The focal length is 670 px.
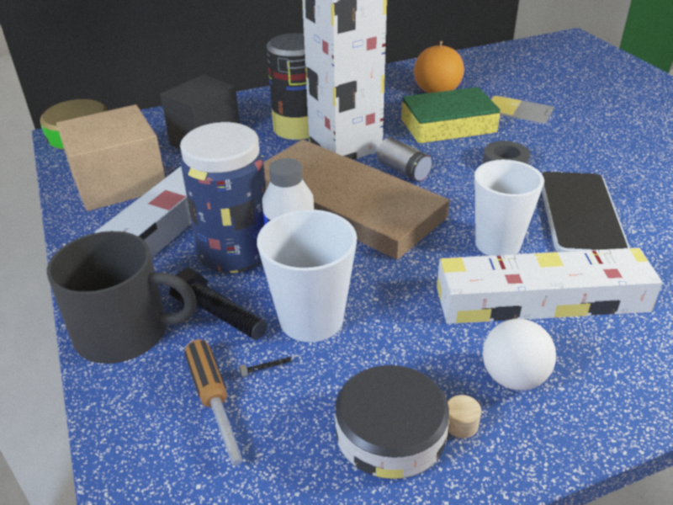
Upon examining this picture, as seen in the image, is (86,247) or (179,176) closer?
(86,247)

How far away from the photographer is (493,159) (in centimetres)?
80.0

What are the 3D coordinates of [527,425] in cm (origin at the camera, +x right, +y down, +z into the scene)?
(14.9, 13.5, 52.4)

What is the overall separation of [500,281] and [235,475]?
11.08 inches

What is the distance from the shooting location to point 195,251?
2.305 feet

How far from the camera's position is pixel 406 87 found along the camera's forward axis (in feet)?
3.292

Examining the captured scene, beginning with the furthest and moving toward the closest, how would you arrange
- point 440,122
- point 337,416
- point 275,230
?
point 440,122 > point 275,230 > point 337,416

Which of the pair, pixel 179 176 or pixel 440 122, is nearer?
pixel 179 176

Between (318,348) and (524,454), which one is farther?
(318,348)

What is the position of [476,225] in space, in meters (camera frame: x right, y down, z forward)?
(0.143, -0.027, 0.685)

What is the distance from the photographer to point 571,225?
713 mm

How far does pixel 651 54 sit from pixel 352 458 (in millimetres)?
2042

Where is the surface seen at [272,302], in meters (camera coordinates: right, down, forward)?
(-0.061, 0.048, 0.639)

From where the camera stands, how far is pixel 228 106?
2.792 ft

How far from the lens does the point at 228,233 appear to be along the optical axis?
0.635 m

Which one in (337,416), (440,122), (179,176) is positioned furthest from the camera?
(440,122)

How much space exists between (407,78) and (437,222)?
0.382 meters

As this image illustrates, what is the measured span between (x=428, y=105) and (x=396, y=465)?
53.6 cm

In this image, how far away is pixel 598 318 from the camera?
61.5 cm

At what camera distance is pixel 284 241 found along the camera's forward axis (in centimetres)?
59.9

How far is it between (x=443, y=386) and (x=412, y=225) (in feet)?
0.637

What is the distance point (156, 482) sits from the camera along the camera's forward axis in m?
0.490

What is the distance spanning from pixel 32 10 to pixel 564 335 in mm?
889
